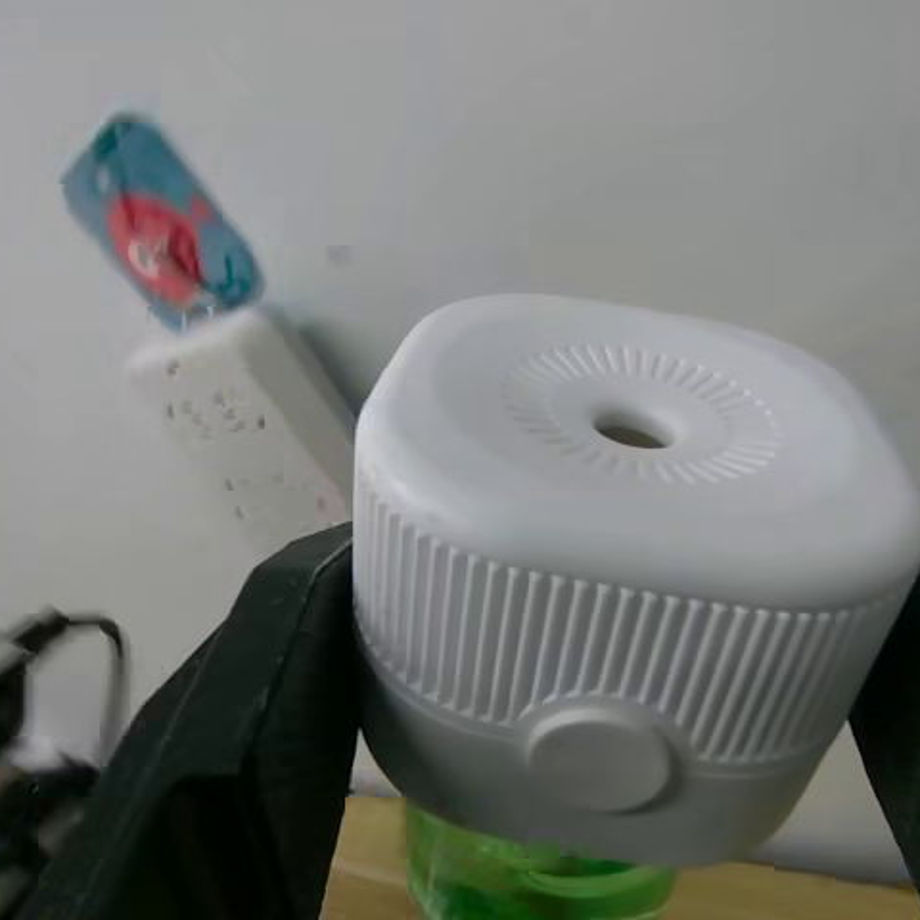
Let's figure out how wide the heater seen at (623, 556) is.
Answer:
Roughly 51 mm
